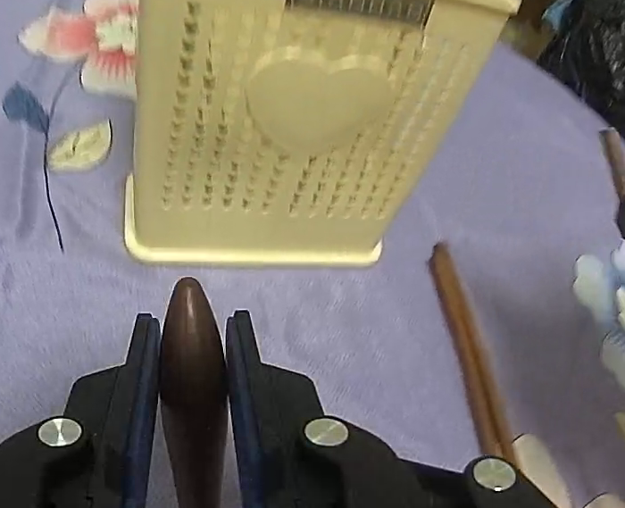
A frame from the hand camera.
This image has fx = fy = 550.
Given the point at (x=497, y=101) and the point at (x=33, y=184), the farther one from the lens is the point at (x=497, y=101).
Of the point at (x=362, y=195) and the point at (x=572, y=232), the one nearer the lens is the point at (x=362, y=195).
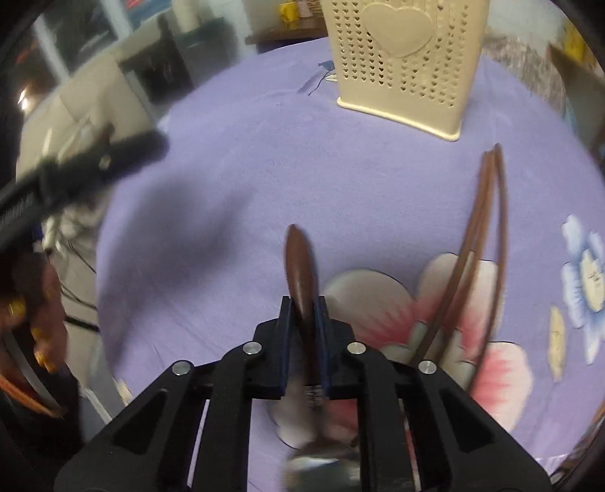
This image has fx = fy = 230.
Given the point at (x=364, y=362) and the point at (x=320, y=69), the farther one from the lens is the point at (x=320, y=69).
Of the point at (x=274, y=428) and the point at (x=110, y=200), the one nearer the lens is the point at (x=274, y=428).
